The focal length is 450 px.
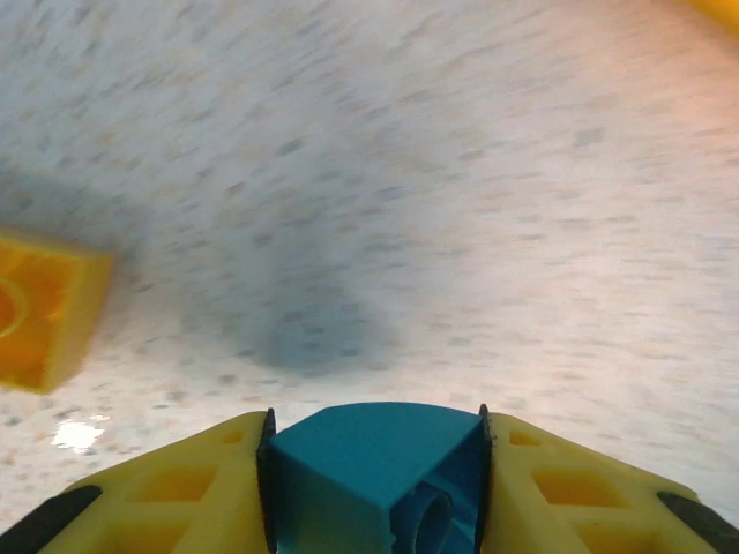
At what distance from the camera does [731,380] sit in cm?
16.5

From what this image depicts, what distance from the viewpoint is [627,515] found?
5.7 centimetres

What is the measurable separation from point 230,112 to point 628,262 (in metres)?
0.14

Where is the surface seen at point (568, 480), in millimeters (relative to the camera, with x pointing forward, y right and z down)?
(70, 32, 32)

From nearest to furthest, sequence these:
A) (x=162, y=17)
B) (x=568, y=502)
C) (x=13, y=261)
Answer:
(x=568, y=502)
(x=13, y=261)
(x=162, y=17)

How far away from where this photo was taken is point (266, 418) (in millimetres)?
87

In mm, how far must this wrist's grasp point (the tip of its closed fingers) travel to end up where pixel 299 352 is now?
45

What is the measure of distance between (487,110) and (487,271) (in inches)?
1.93

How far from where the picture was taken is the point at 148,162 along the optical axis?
0.12 meters

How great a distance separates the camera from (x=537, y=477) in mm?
69

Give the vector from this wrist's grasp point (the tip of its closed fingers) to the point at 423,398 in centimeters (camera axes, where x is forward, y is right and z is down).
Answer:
(4.7, 1.5, 0.4)

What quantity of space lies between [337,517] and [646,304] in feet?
0.44

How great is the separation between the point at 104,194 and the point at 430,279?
0.09m

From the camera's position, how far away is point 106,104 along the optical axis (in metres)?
0.11

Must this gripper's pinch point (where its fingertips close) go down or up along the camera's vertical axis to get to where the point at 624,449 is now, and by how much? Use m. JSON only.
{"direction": "down", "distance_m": 0.027}

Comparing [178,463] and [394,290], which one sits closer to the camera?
[178,463]

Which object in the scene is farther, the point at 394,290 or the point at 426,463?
the point at 394,290

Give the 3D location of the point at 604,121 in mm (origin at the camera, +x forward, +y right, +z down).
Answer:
(144, 76, -50)

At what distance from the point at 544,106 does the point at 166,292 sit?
4.91 inches

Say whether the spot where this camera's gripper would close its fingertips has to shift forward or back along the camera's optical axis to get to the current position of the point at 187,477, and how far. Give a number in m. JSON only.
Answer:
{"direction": "back", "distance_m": 0.024}

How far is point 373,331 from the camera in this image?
0.14 m

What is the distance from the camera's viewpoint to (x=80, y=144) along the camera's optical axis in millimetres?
114

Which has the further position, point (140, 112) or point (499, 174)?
point (499, 174)

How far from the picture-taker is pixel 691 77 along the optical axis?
0.15m

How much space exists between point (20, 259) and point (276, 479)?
0.07 m

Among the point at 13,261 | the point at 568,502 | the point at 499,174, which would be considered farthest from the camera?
the point at 499,174

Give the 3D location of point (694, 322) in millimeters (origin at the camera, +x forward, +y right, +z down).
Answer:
(159, 116, 16)
